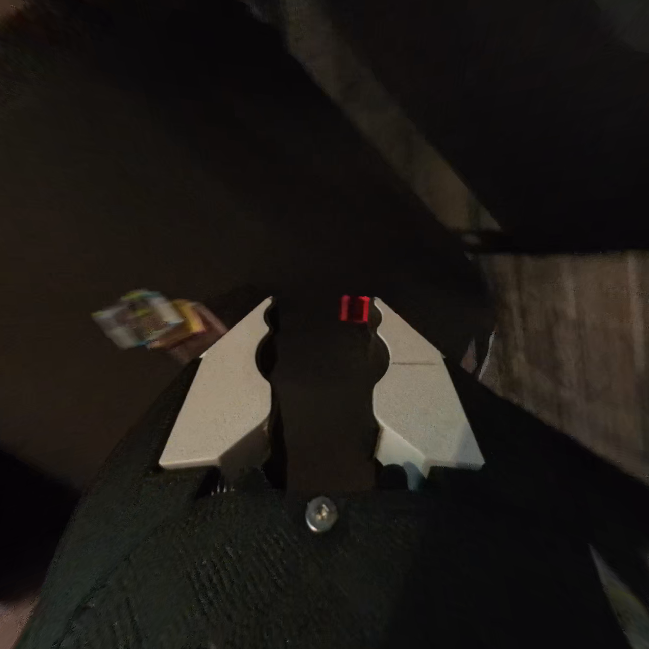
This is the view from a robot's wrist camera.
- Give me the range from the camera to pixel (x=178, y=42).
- 233 millimeters
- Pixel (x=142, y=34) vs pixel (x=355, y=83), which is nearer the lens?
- pixel (x=142, y=34)
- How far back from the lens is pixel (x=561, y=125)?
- 188 millimeters
